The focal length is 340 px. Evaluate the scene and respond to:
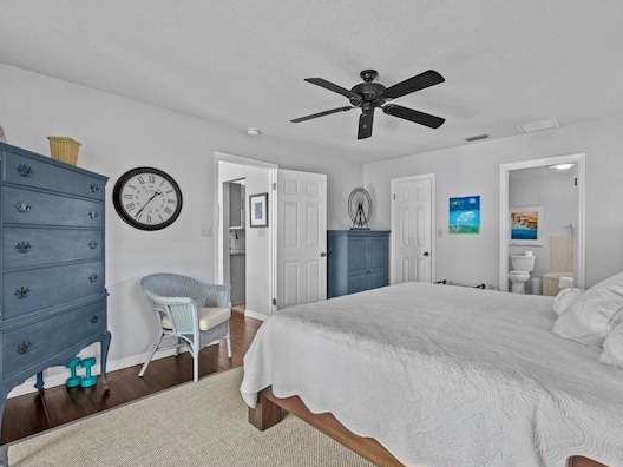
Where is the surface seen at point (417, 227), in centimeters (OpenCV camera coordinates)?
(164, -9, 513)

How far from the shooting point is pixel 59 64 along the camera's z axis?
8.50 feet

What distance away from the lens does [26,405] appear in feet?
8.08

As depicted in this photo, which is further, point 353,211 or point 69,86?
point 353,211

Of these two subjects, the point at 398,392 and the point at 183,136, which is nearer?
the point at 398,392

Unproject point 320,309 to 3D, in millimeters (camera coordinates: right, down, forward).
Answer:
(60, 493, 2158)

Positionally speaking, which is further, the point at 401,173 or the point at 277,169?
the point at 401,173

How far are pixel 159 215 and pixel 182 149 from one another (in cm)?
74

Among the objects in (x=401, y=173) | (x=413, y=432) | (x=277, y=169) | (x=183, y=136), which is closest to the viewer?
(x=413, y=432)

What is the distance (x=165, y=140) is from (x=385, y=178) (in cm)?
342

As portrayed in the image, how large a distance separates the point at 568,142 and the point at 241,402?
14.1ft

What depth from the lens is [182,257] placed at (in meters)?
3.55

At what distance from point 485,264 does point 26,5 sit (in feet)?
16.0

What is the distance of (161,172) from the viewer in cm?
339

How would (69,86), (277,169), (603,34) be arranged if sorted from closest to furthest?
(603,34)
(69,86)
(277,169)

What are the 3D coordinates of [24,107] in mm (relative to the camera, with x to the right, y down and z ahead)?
(-2210, -965, 2693)

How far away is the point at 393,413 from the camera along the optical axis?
1387 mm

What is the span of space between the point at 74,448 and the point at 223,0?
261 cm

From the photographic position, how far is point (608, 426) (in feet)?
3.00

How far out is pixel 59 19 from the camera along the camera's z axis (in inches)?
80.9

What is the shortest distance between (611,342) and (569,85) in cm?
245

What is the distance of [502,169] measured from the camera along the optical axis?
14.0 feet

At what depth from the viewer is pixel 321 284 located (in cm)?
485
